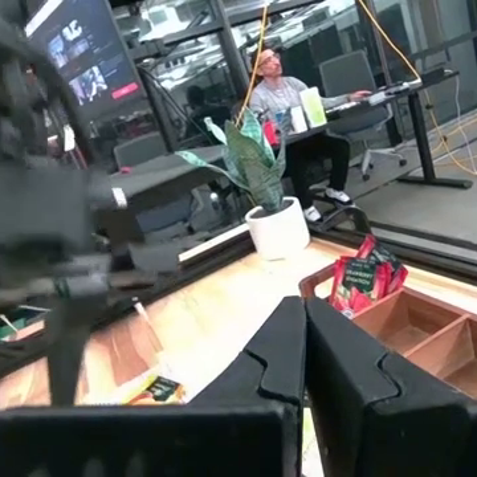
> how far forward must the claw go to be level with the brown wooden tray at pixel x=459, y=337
19.9 centimeters
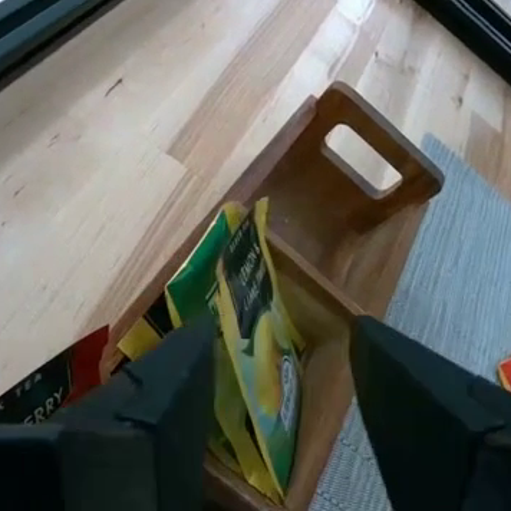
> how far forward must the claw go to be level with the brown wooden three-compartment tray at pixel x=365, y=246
11.9 centimeters
